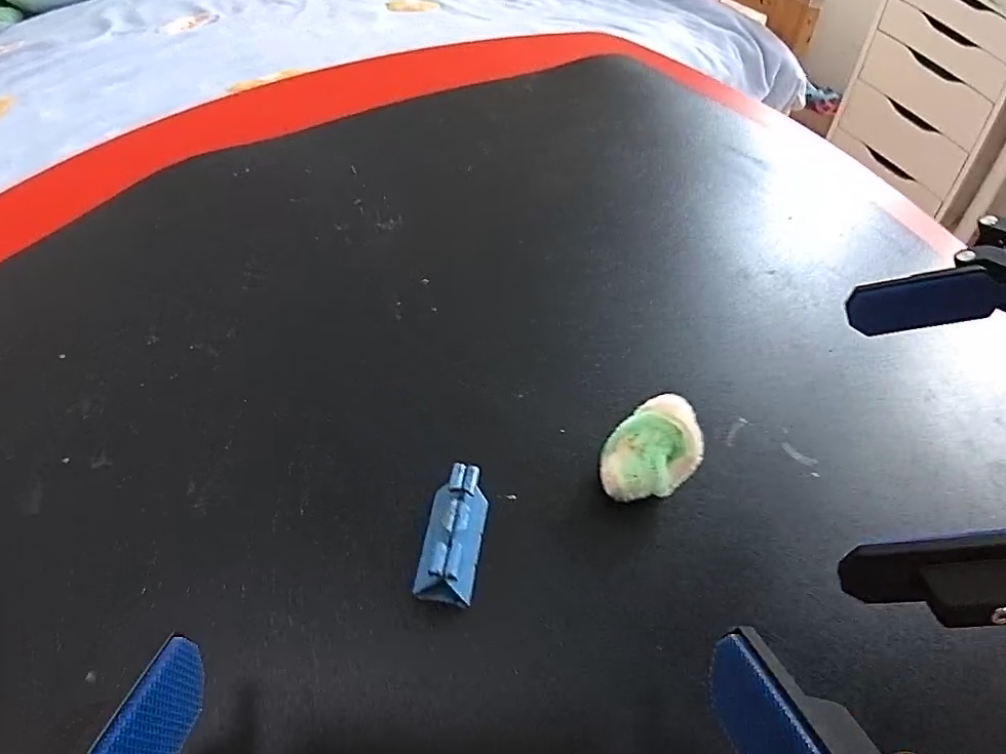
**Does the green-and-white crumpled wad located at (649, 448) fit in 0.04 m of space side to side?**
yes

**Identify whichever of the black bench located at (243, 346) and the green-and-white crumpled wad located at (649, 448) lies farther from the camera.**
the black bench

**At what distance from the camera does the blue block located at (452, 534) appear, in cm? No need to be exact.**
16 cm

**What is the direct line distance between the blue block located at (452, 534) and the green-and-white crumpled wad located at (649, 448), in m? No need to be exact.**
0.06 m

